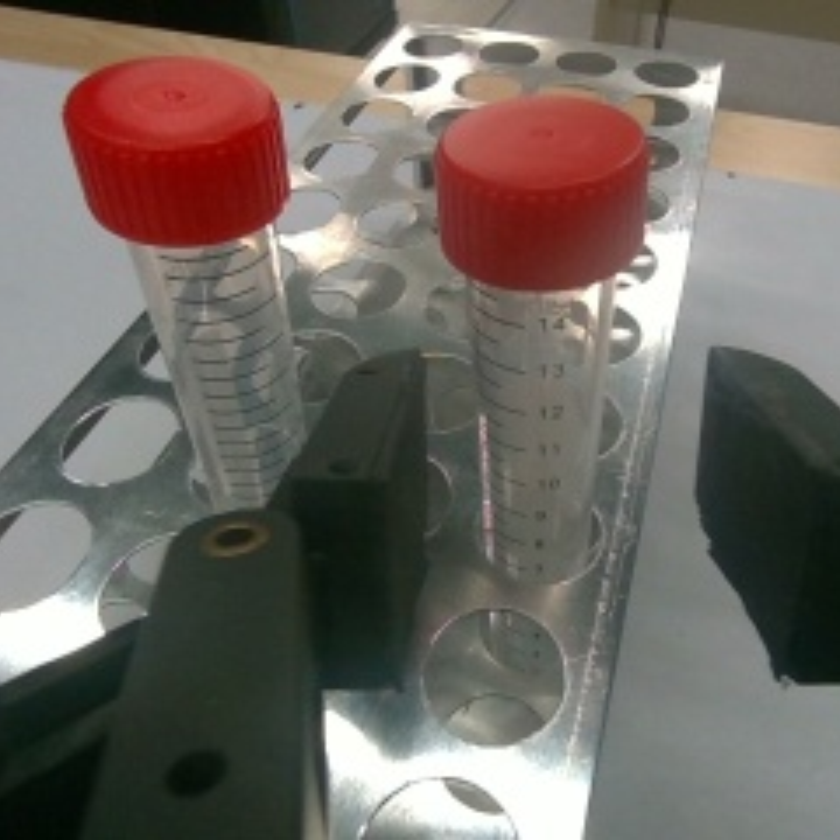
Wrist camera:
A grasp on the red cap located at x=169, y=117 requires a jaw opening of about 0.8 inches.
Relative to the camera, the red cap located at x=169, y=117 sits at a depth of 2.9 inches.
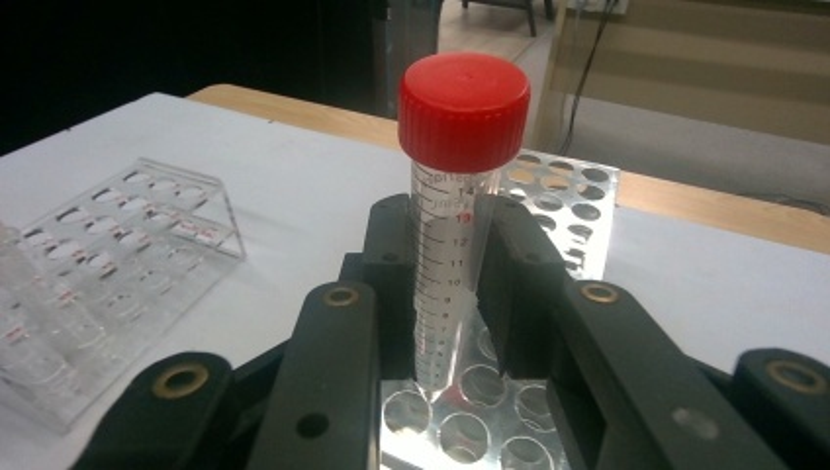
Relative to the camera, the red cap sits at a depth of 2.3 inches.
